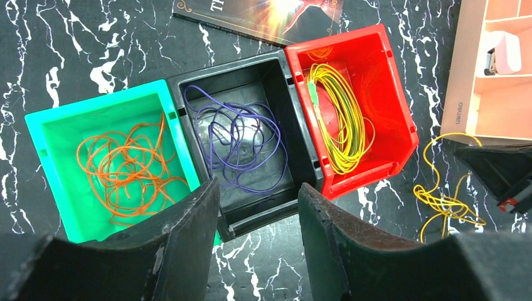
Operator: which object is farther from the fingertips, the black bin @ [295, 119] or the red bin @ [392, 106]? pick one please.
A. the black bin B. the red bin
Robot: B. the red bin
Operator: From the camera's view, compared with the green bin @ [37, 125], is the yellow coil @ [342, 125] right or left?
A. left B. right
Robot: B. right
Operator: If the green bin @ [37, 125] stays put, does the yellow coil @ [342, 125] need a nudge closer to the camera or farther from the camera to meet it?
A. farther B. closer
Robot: B. closer
